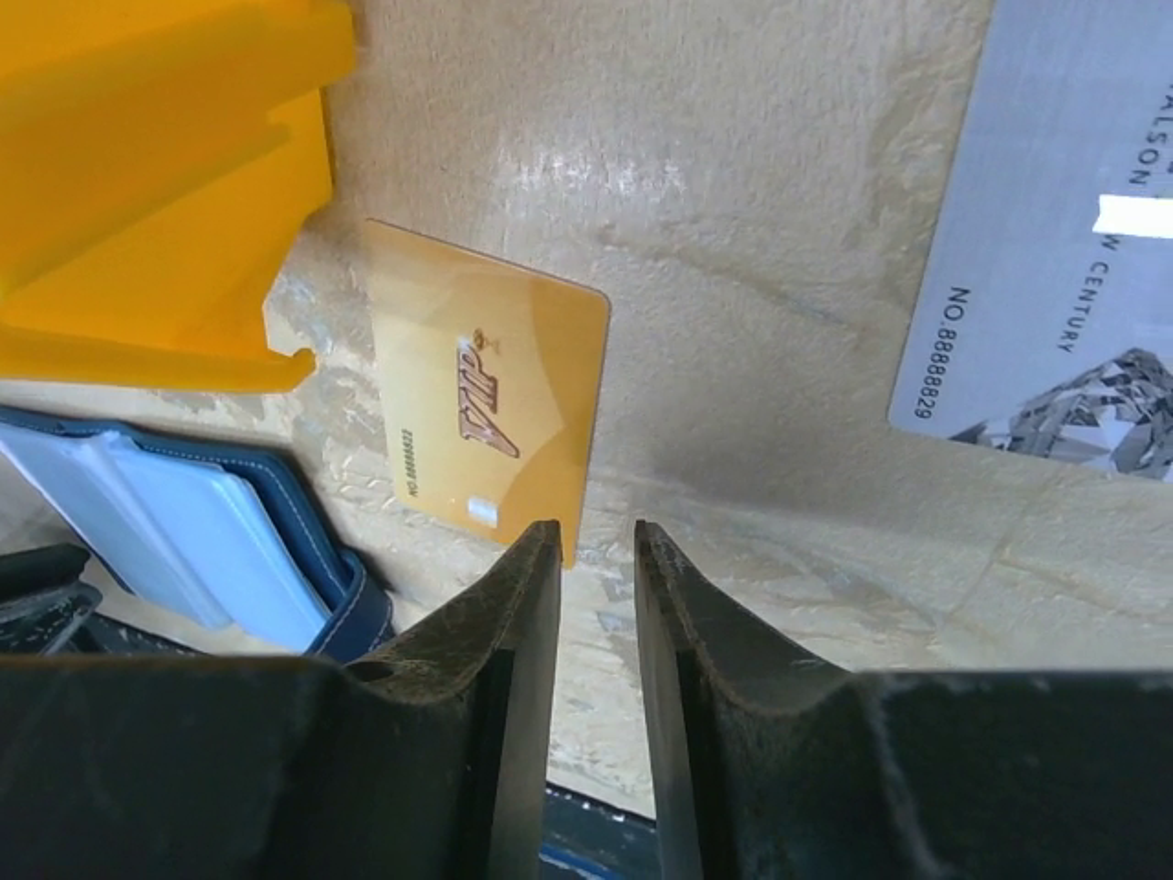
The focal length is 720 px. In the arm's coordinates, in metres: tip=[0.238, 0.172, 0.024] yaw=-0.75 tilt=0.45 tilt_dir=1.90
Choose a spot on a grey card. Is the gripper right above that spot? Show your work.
Grey card: pixel (1040, 338)
Where the gripper would land: (625, 486)
Offset right in the image ≈ 0.066 m
Offset up in the image ≈ 0.055 m
Image right, in the arm's axes = (cos(yaw), sin(yaw)) = (cos(-0.75), sin(-0.75)) = (0.732, -0.682)
Image up, in the arm's axes = (-sin(yaw), cos(yaw)) = (0.682, 0.732)
Move = offset right × image right + offset up × image up = 0.066 × (0.732, -0.682) + 0.055 × (0.682, 0.732) = (0.086, -0.005) m
Goal = tip + move = (0.238, 0.172) + (0.086, -0.005) = (0.324, 0.167) m
Length of the move = √(0.086² + (-0.005)²) = 0.086 m
Lined up (within 0.02 m)? 0.086 ≥ 0.02, so no
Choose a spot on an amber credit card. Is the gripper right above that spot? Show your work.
Amber credit card: pixel (490, 343)
Where the gripper would land: (625, 486)
Offset right in the image ≈ -0.029 m
Offset up in the image ≈ 0.031 m
Image right, in the arm's axes = (cos(yaw), sin(yaw)) = (cos(-0.75), sin(-0.75)) = (0.732, -0.682)
Image up, in the arm's axes = (-sin(yaw), cos(yaw)) = (0.682, 0.732)
Move = offset right × image right + offset up × image up = -0.029 × (0.732, -0.682) + 0.031 × (0.682, 0.732) = (0.000, 0.042) m
Goal = tip + move = (0.238, 0.172) + (0.000, 0.042) = (0.238, 0.214) m
Length of the move = √(0.000² + 0.042²) = 0.042 m
Lined up (within 0.02 m)? 0.042 ≥ 0.02, so no
